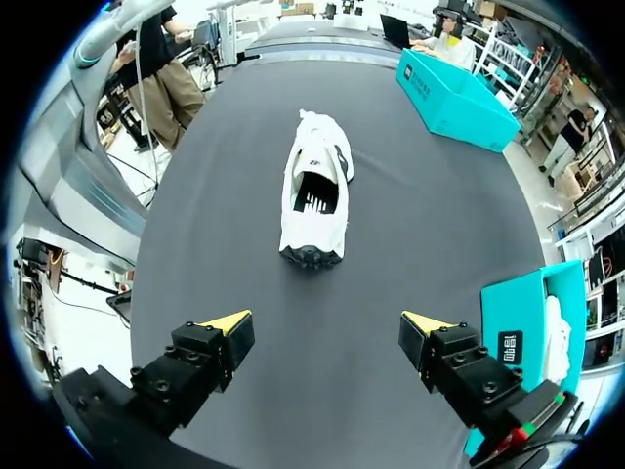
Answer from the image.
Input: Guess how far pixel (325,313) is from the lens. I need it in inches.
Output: 10.7
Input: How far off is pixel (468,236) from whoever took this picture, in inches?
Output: 12.9
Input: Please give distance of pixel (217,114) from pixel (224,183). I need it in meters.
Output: 0.281
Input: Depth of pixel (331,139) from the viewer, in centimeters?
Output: 29.5
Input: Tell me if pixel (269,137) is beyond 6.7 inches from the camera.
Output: yep
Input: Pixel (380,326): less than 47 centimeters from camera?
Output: yep
